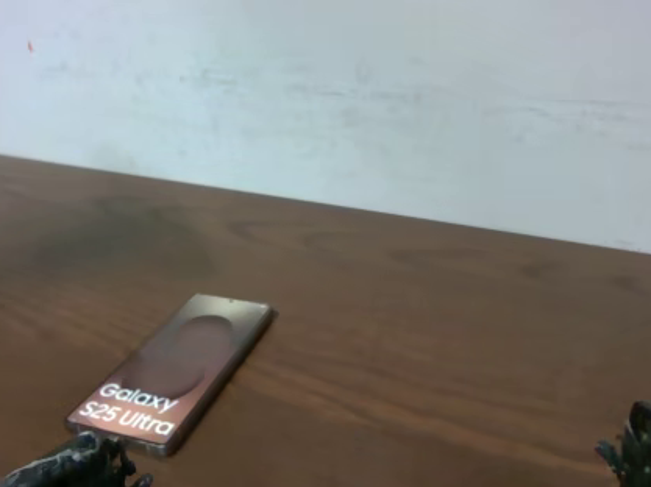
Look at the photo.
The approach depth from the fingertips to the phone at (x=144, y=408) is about 19 centimetres.
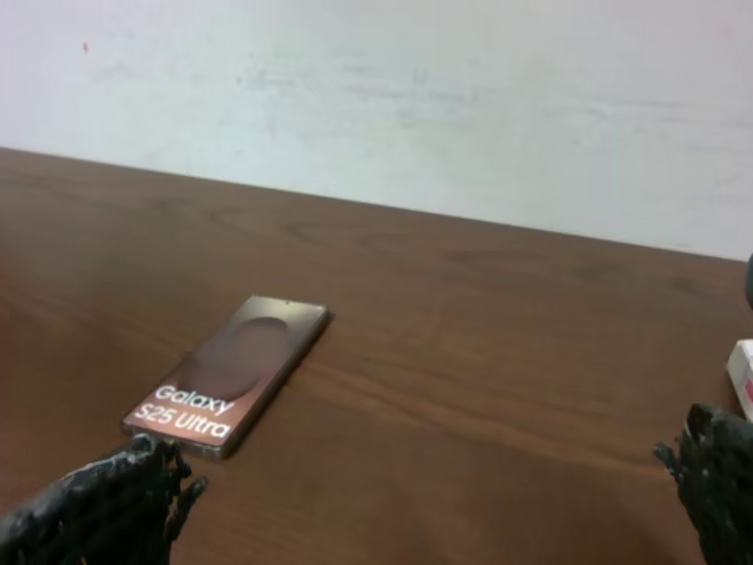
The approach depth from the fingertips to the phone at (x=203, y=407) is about 19 centimetres.
